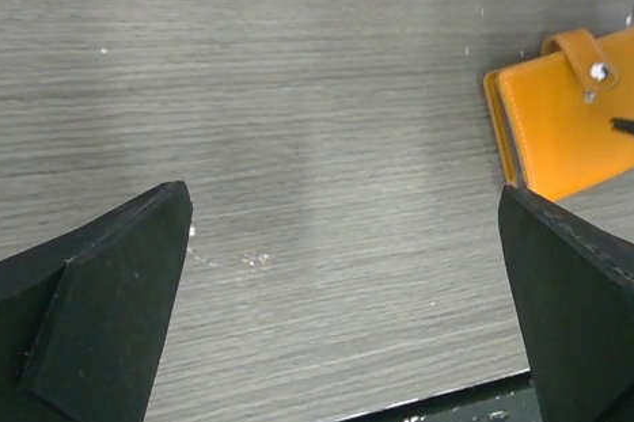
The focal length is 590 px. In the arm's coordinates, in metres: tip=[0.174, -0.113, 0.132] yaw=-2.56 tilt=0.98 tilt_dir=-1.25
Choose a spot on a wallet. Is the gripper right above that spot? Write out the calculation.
Wallet: at (572, 125)
Going straight down, the gripper lands at: (244, 185)
Offset right in the image ≈ 0.166 m
Offset up in the image ≈ 0.030 m
Image right, in the arm's axes = (cos(yaw), sin(yaw)) = (cos(-2.56), sin(-2.56)) = (-0.836, -0.549)
Image up, in the arm's axes = (-sin(yaw), cos(yaw)) = (0.549, -0.836)
Move = offset right × image right + offset up × image up = 0.166 × (-0.836, -0.549) + 0.030 × (0.549, -0.836) = (-0.122, -0.116) m
New position = tip + move = (0.174, -0.113) + (-0.122, -0.116) = (0.052, -0.229) m
Distance to move = √((-0.122)² + (-0.116)²) = 0.168 m
Lined up (within 0.02 m)? 0.168 ≥ 0.02, so no
